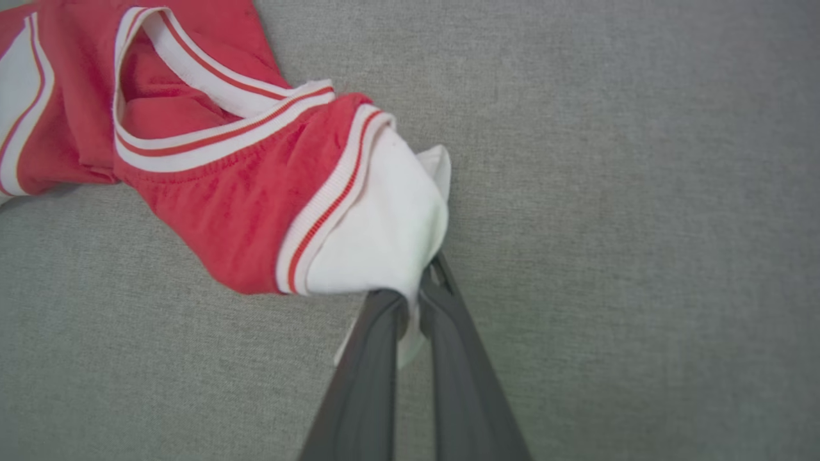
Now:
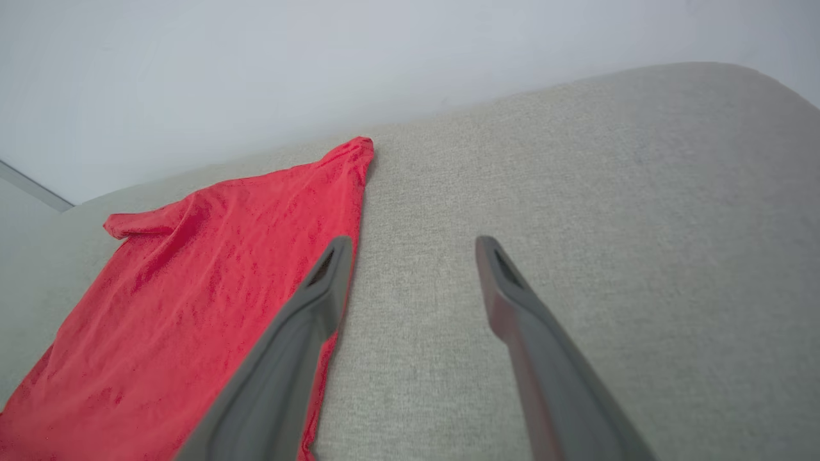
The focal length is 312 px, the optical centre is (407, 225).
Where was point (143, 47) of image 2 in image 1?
out of view
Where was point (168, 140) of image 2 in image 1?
out of view
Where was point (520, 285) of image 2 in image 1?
on the gripper
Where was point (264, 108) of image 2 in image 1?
out of view
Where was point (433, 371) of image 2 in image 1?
[488, 163]
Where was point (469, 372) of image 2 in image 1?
[530, 167]
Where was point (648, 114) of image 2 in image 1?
out of view
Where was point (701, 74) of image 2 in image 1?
out of view
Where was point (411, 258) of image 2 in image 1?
[466, 43]
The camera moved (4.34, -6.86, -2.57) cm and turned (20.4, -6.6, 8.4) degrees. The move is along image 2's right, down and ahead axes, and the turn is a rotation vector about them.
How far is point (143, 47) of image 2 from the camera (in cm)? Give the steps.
In image 1: out of view, so can't triangulate
Depth ≈ 48.1 cm
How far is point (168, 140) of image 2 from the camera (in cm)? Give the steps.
In image 1: out of view, so can't triangulate
Depth ≈ 63.0 cm
